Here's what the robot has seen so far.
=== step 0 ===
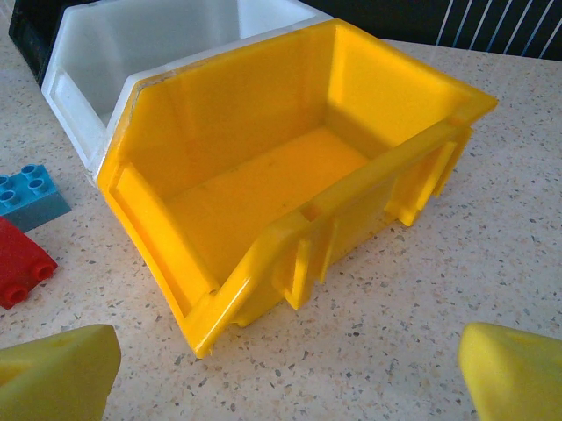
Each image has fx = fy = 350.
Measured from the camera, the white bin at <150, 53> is 26.9 cm away.
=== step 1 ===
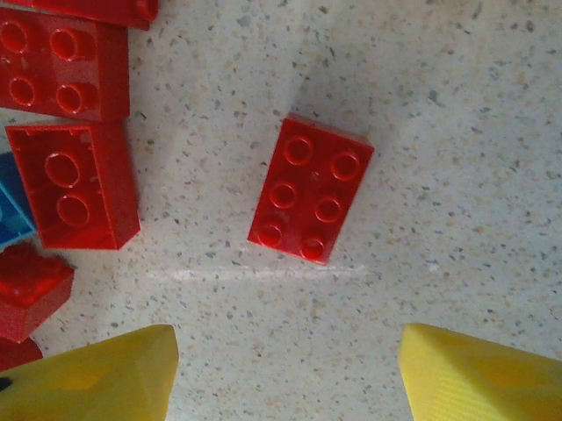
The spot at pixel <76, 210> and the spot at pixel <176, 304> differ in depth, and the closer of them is the spot at pixel <76, 210>.
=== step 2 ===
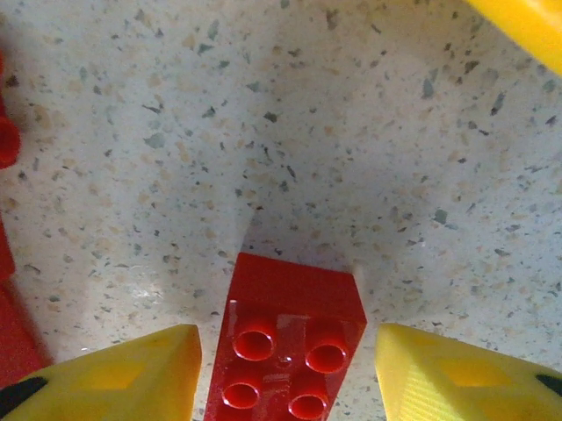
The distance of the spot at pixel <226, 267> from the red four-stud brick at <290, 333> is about 2.7 cm.
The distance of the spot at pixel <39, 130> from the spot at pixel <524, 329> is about 14.0 cm.
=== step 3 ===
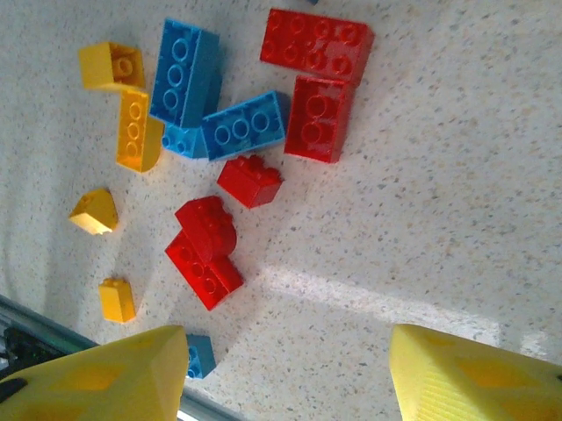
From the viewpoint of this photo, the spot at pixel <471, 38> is 18.1 cm away.
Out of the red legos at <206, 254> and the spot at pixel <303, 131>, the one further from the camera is the red legos at <206, 254>.
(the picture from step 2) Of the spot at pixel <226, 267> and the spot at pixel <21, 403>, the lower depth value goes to the spot at pixel <21, 403>.
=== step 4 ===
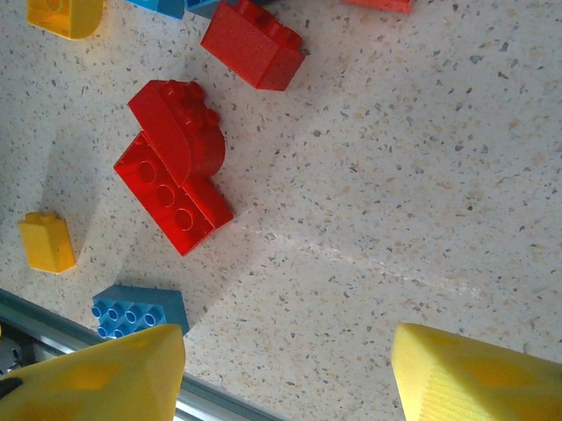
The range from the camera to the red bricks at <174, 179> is 16.6 cm.
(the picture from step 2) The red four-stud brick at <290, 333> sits 7.6 cm from the camera.
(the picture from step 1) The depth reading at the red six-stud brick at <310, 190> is 11.8 cm.
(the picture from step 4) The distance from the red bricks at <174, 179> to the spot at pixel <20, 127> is 16.1 cm.
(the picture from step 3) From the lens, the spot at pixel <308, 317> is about 26.2 cm away.
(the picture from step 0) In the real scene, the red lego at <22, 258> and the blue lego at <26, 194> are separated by 4.8 cm, point to point.
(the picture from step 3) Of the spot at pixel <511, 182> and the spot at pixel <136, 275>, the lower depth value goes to the spot at pixel <511, 182>.
